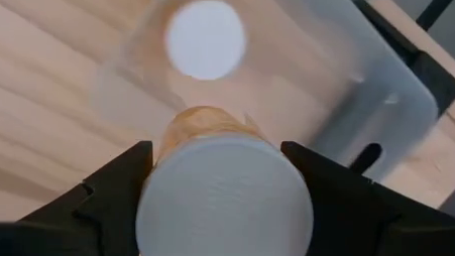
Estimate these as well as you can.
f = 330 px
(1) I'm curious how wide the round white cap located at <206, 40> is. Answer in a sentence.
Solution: Measured across, the round white cap located at <206, 40> comes to 46 mm.
